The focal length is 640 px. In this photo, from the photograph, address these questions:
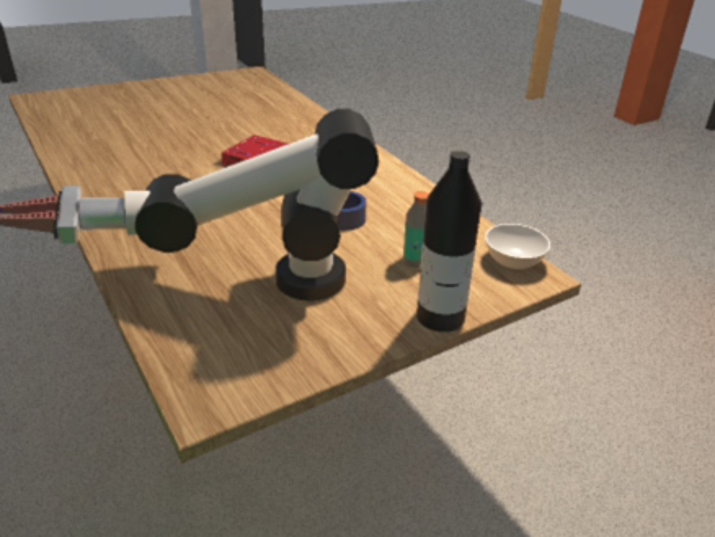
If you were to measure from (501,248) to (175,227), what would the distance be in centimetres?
63.7

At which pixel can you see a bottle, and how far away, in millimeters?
[449,247], 993 millimeters

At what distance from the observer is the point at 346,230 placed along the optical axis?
4.474 feet

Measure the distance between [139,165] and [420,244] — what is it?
2.529 feet

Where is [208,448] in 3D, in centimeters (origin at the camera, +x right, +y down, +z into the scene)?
(-20.2, 24.7, 90.7)

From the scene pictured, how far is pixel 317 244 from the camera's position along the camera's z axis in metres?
1.10

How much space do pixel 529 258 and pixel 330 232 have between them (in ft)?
1.30

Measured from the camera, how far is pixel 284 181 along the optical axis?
1.06m

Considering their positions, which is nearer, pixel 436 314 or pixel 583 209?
pixel 436 314

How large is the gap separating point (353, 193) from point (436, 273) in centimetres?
43.6

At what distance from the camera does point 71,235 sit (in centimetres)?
106.2

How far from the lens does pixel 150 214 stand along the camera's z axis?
3.571ft

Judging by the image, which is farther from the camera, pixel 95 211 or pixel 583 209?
pixel 583 209

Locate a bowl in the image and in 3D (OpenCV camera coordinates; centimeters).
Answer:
[516,245], at (33.6, -4.9, 130.8)

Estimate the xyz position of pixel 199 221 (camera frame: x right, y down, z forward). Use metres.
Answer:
(-0.265, -0.082, 1.120)

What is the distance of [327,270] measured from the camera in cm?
116.7

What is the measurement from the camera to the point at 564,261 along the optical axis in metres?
2.40

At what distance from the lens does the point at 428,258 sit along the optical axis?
1.03 m
